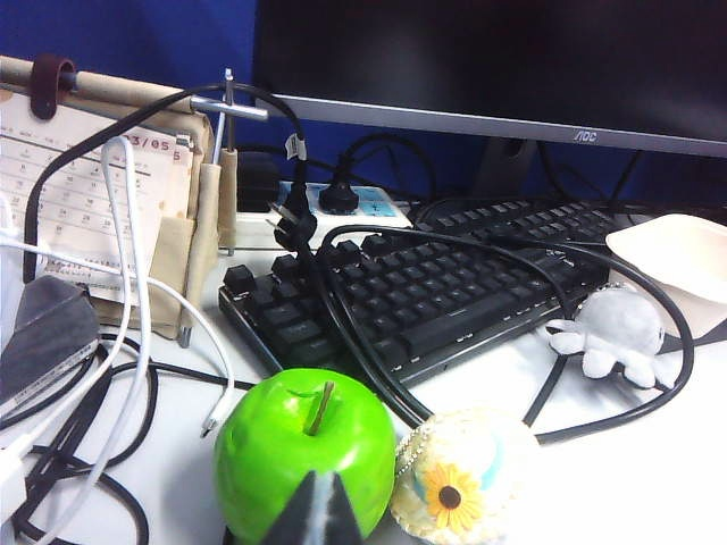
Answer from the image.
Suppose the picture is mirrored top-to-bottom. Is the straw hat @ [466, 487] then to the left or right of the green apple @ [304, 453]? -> right
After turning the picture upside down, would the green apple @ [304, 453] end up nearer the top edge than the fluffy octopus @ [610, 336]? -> yes
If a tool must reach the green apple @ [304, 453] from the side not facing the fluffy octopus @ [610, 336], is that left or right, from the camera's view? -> left
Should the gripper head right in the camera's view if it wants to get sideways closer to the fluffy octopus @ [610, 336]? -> yes
